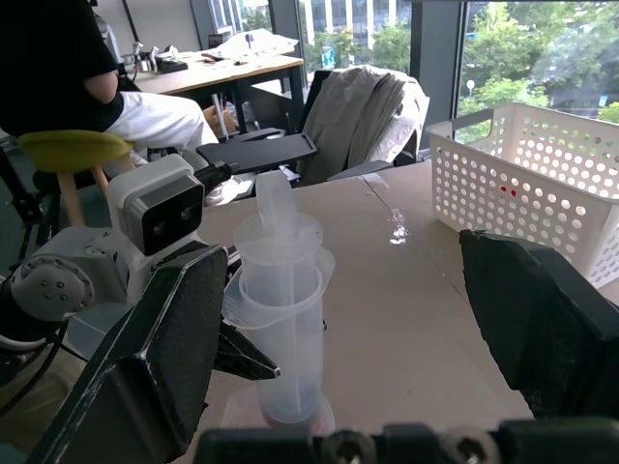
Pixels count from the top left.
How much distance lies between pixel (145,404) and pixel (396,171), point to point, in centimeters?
Best guess: 73.0 cm.
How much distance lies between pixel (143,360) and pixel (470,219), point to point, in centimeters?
Best guess: 50.2 cm.
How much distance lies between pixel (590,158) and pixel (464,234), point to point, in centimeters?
Best guess: 52.3 cm.
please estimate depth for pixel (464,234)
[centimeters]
About 10.2 cm from the camera.
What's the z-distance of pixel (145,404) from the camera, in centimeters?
Depth: 6.3 cm.
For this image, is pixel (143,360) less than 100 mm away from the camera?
yes
